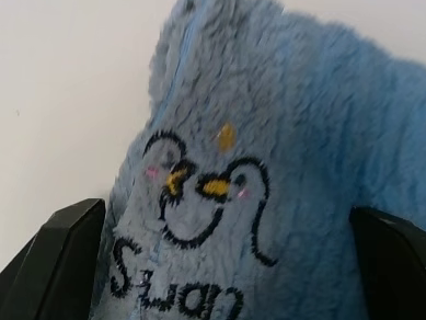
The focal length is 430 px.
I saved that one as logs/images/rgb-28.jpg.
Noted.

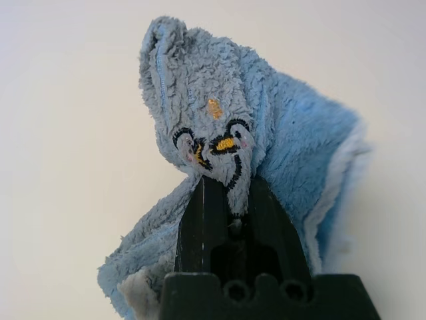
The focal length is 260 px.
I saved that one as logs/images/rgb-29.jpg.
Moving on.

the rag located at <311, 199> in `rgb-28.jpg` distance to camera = 11.9cm
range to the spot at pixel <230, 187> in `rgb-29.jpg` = 10.3cm
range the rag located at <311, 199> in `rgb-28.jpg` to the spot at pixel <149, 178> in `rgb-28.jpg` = 4.5cm
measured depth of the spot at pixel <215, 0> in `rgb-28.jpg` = 12.0cm
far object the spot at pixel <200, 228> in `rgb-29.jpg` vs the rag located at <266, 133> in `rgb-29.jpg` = the rag located at <266, 133> in `rgb-29.jpg`
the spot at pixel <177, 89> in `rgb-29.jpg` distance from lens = 10.9cm
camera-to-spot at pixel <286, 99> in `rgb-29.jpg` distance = 11.4cm
